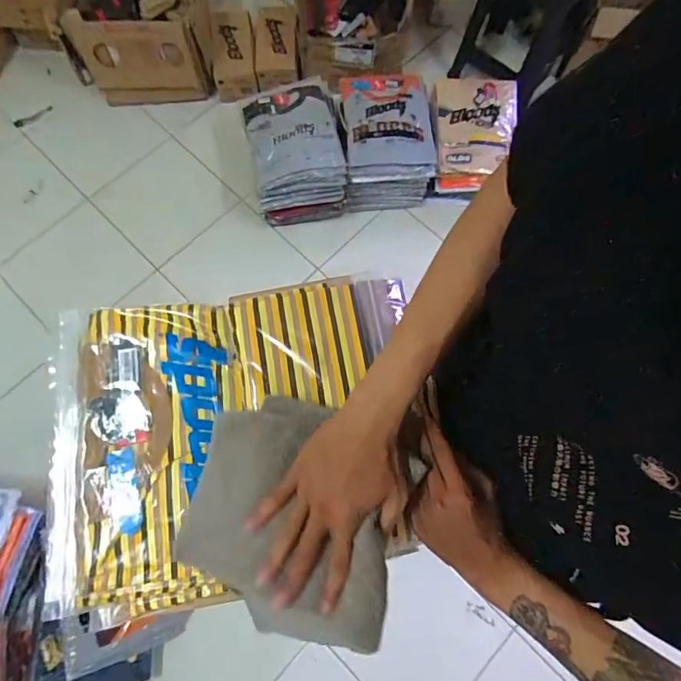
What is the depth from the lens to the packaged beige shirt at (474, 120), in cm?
150.0
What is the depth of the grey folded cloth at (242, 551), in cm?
42.7
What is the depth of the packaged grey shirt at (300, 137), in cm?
143.5
